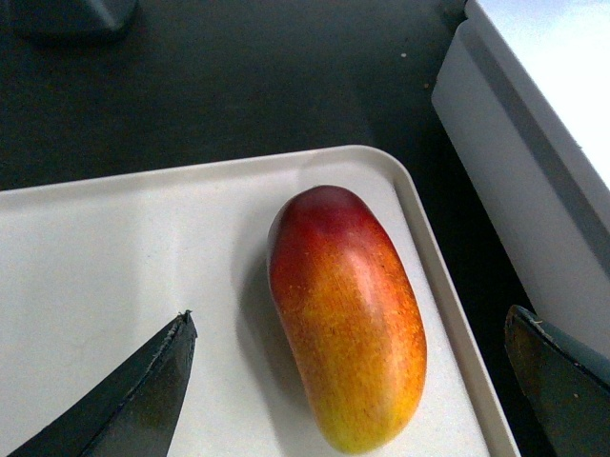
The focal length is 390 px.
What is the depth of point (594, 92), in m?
0.16
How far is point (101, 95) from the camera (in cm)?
27.7
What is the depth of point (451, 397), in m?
0.18
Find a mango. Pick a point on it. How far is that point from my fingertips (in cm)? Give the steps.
Where the fingertips would meet: pixel (347, 324), depth: about 10.0 cm
Mango: pixel (341, 292), depth: about 14.5 cm
Forward = object depth - fingertip depth = 14.5 - 10.0 = 4.5 cm
Right of the fingertips: about 0.2 cm
Down from the fingertips: about -0.2 cm
Total distance = sqrt(forward^2 + right^2 + down^2) = sqrt(4.5^2 + 0.2^2 + (-0.2)^2) = 4.5 cm
